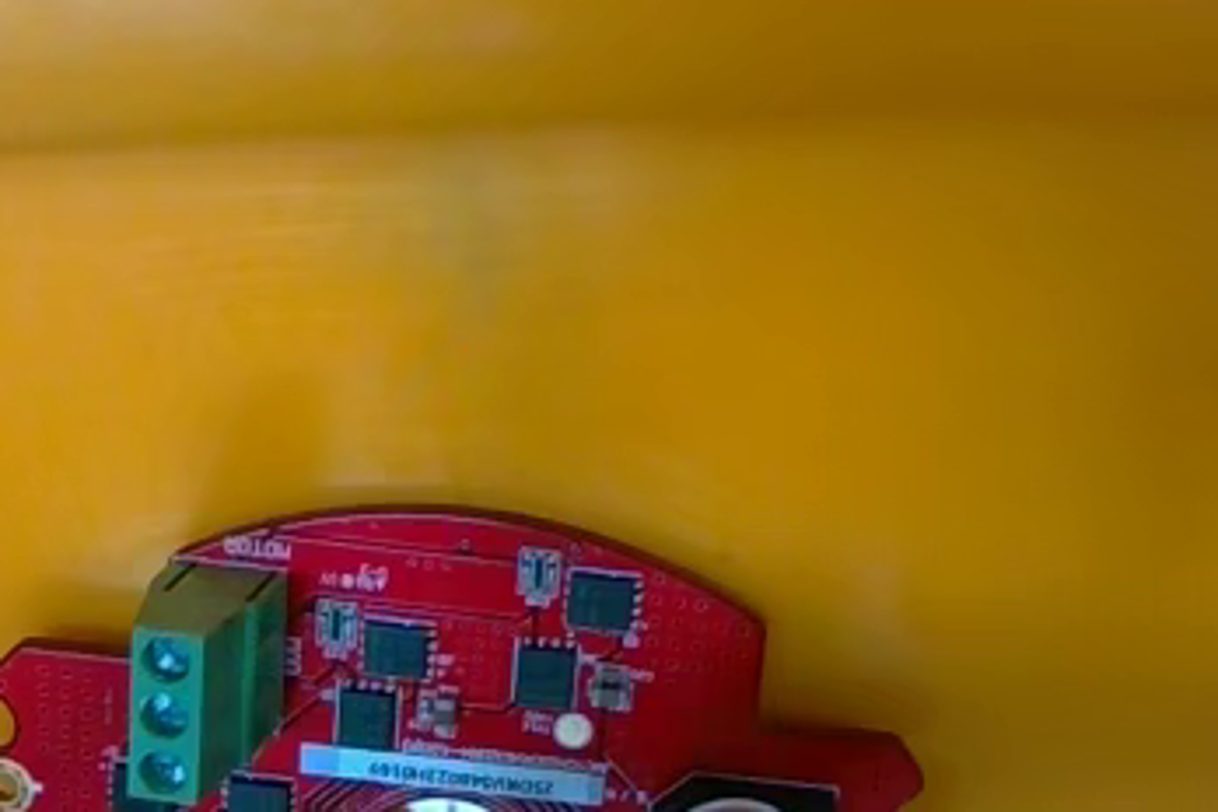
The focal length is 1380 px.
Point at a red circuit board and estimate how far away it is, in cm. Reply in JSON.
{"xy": [670, 680], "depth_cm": 12.6}
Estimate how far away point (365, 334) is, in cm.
11.7
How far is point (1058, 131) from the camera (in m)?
0.11
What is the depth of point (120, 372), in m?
0.12
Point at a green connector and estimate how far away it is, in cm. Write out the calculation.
Location: (204, 666)
Edges: (201, 801), (210, 566)
Size in pixels = √((210 − 201)² + (801 − 566)²) = 235 px
Physical size ≈ 2.0 cm
Depth = focal length × physical size / size in pixels = 1380 × 2.0 / 235 = 11.7 cm
